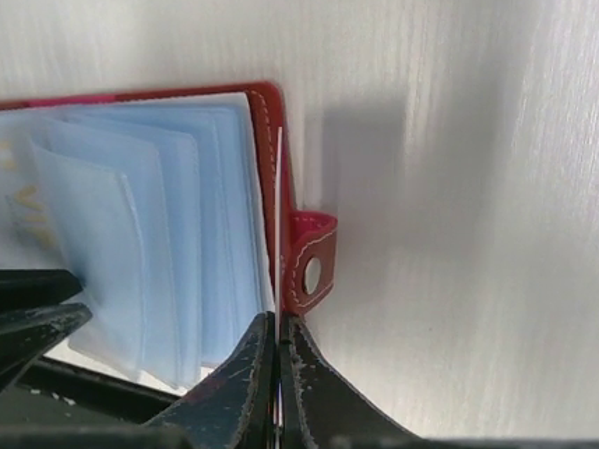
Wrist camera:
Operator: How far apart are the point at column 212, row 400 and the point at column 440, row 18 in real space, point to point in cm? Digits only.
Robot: 11.1
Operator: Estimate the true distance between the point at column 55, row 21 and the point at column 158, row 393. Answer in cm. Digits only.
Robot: 15.5
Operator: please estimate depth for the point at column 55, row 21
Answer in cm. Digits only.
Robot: 18.8
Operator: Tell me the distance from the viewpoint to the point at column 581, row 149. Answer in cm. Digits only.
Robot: 14.0
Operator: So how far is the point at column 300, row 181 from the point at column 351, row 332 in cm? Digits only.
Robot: 5.5
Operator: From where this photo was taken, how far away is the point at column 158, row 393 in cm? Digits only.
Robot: 23.9
